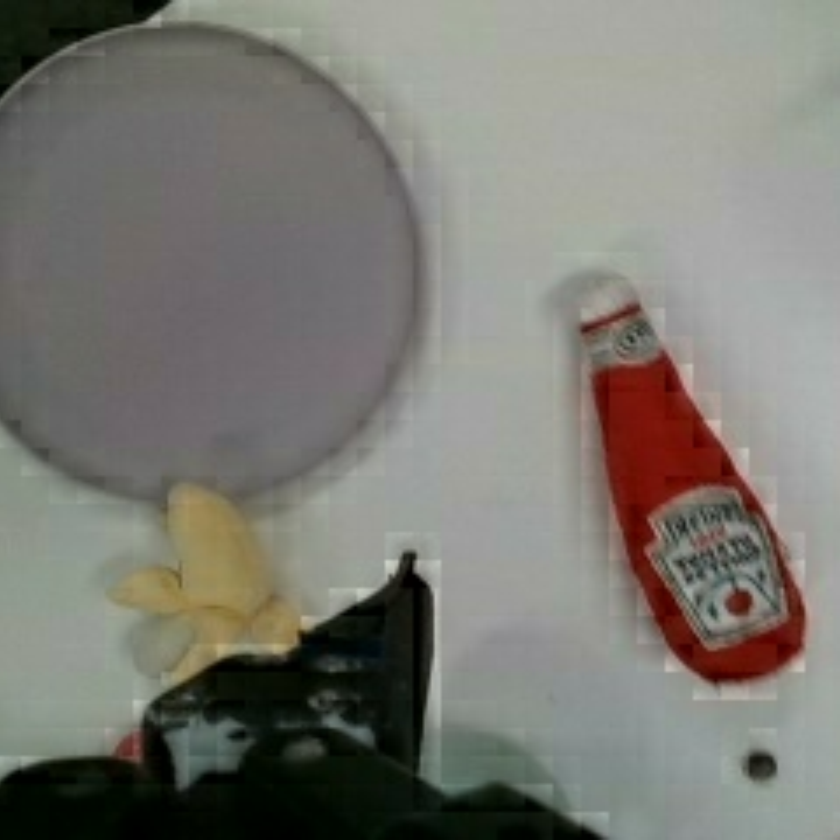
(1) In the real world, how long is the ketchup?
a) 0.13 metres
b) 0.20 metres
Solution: b)
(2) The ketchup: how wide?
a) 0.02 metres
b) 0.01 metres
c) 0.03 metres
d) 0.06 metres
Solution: d)
